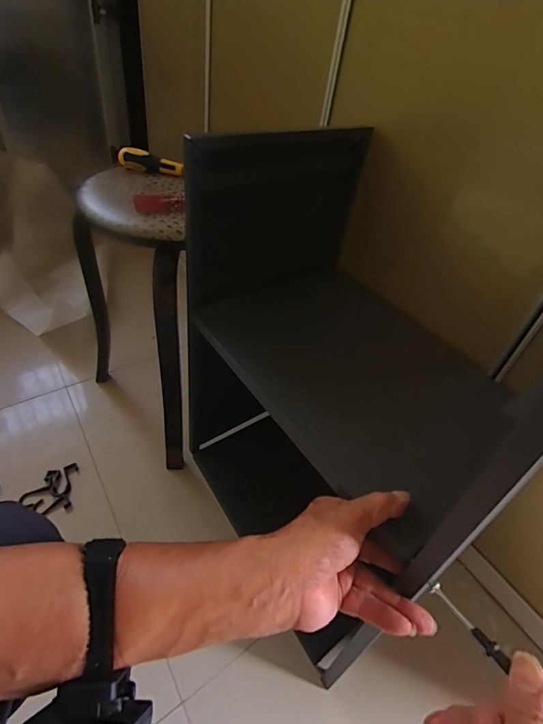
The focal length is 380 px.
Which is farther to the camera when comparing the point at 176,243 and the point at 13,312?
the point at 13,312

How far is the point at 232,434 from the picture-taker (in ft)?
2.591

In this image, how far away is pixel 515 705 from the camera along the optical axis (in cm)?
24.9

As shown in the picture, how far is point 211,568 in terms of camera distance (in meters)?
0.278

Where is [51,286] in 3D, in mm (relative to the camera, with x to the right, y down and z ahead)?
(-642, -227, 1076)

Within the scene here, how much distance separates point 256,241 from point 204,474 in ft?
1.562

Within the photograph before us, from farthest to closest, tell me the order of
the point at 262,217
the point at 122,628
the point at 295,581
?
1. the point at 262,217
2. the point at 295,581
3. the point at 122,628

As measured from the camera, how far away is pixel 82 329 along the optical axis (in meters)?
1.027

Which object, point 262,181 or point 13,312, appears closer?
point 262,181

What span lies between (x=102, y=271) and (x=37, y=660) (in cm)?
108.9

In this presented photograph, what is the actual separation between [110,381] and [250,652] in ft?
1.877

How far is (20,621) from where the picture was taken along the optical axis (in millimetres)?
243

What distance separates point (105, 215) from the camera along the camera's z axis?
0.504m

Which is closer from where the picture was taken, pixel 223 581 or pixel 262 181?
pixel 223 581

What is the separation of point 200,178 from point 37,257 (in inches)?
33.73

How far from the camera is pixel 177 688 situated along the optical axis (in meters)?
0.537

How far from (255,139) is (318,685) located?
27.43 inches

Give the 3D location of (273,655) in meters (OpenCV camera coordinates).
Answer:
(0.001, 0.398, 0.573)

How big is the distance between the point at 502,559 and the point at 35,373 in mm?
1225

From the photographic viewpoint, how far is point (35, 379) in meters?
1.057

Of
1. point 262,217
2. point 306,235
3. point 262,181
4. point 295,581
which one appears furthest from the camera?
point 306,235

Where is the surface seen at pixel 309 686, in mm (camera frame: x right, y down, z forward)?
(49, 424, 558)

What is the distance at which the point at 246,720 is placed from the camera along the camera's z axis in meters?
0.535
